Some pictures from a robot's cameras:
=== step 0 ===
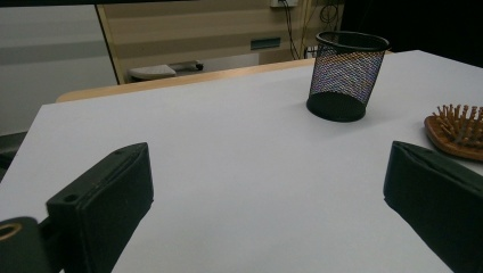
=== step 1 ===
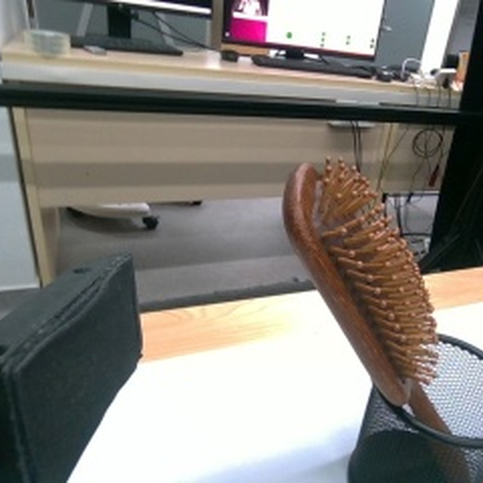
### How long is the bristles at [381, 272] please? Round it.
11cm

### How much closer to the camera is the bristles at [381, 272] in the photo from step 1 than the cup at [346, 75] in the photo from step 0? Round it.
10cm

